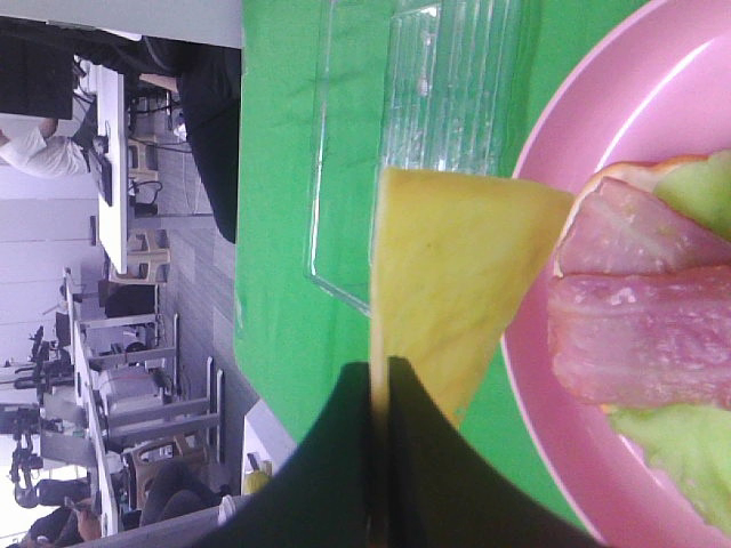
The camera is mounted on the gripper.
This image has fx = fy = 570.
What depth would a depth sensor at the camera report for the spot at x=169, y=264? Roughly is fine.
Answer:
Around 4.19 m.
What's the spatial distance between the spot at x=169, y=264 and the spot at x=417, y=137? Roughly is fine.
Answer:
Around 4.11 m.
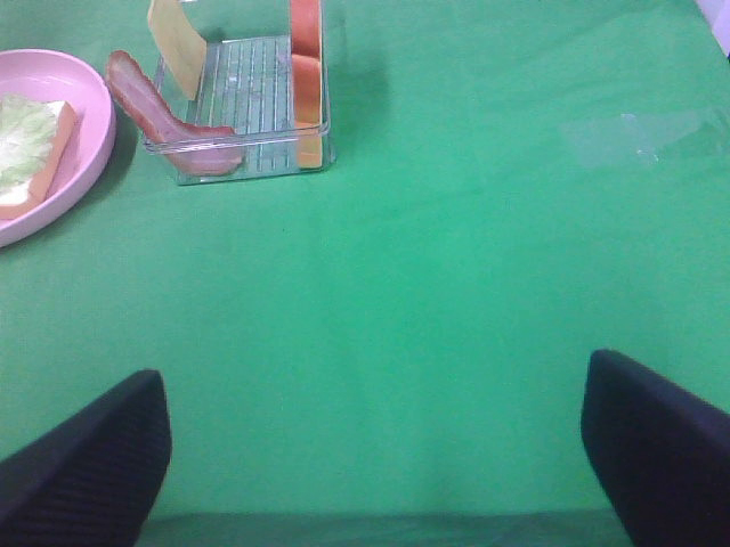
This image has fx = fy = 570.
What depth would a depth sensor at the camera report for the spot at x=281, y=361? Roughly is fine.
Answer:
Around 0.35 m.
What's the spatial distance between the spot at x=234, y=488 and the spot at x=559, y=214? Roughly is fine.
Answer:
Around 0.27 m.
